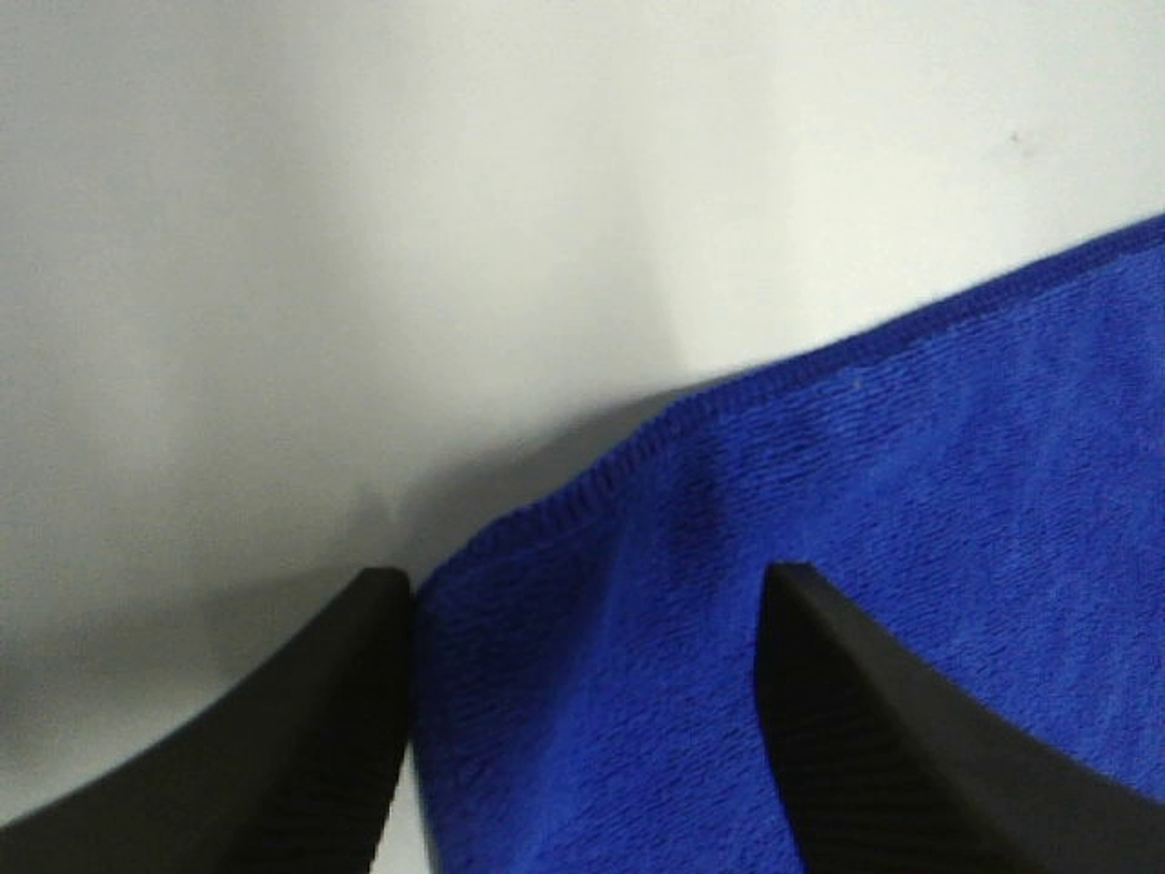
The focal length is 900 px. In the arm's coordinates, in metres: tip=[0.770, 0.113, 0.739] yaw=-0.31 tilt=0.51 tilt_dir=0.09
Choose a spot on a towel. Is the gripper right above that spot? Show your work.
Towel: pixel (960, 459)
Going straight down, the gripper lands at: (537, 599)
Offset right in the picture ~ 0.092 m
Offset up in the picture ~ 0.012 m
Picture right, in the arm's axes = (cos(yaw), sin(yaw)) = (cos(-0.31), sin(-0.31)) = (0.952, -0.305)
Picture up, in the arm's axes = (-sin(yaw), cos(yaw)) = (0.305, 0.952)
Move = offset right * picture right + offset up * picture up = 0.092 * (0.952, -0.305) + 0.012 * (0.305, 0.952) = (0.091, -0.017) m
New position = tip + move = (0.770, 0.113) + (0.091, -0.017) = (0.861, 0.096) m
Distance to move = sqrt(0.091**2 + (-0.017)**2) = 0.093 m
Lined up (within 0.02 m)? 0.093 >= 0.02, so no
